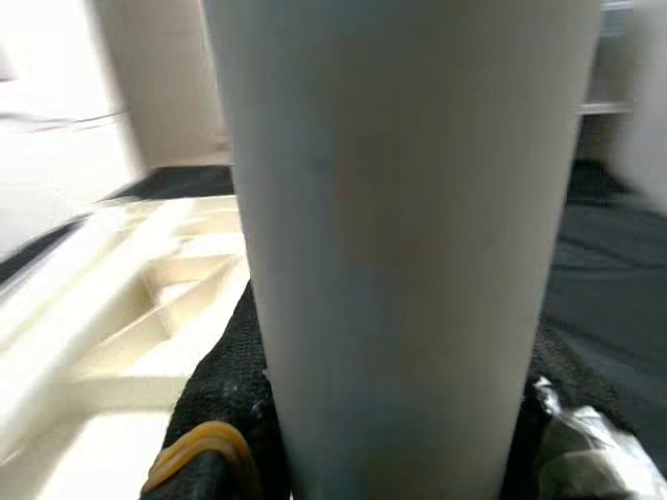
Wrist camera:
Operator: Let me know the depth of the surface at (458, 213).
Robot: The camera is 4.9cm from the surface at (458, 213).
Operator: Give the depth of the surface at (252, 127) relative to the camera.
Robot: It's roughly 5.1cm from the lens.
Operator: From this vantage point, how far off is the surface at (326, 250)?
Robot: Roughly 5.2cm from the viewpoint.
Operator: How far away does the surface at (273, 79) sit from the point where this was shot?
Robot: Estimated at 4.7cm.
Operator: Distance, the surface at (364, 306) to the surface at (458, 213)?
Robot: Approximately 1.7cm.
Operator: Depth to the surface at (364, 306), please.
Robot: I'd estimate 5.5cm.
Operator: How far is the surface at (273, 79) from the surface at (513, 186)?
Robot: Around 3.0cm.
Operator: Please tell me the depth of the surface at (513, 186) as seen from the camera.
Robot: Roughly 5.0cm.
